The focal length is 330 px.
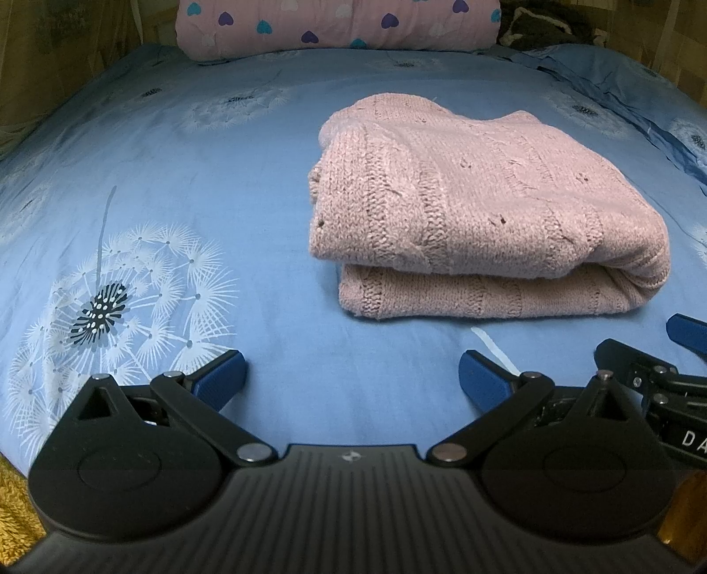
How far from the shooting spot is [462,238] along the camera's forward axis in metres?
0.12

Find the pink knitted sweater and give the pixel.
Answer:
[477, 212]

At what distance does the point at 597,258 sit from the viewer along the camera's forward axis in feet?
0.41

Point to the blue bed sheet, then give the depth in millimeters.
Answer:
[221, 177], 273 millimeters

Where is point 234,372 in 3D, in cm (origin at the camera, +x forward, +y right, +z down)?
(12.9, -5.0, 3.9)

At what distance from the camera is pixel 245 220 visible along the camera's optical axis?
0.23 metres

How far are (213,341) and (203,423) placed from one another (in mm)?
94

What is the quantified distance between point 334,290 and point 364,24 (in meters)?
0.76

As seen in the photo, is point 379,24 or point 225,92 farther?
point 379,24

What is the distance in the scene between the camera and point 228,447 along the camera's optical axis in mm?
61

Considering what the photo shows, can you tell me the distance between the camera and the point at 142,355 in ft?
0.48

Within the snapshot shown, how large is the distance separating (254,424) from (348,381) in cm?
4.6

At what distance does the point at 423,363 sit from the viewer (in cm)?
14.7

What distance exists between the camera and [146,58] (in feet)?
3.19

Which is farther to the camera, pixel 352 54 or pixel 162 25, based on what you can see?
pixel 162 25

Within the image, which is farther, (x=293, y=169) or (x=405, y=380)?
(x=293, y=169)

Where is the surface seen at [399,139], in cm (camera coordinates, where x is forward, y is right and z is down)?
(14.3, 2.1, -6.5)

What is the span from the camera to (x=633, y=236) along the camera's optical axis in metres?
0.12

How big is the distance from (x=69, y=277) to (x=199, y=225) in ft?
0.41
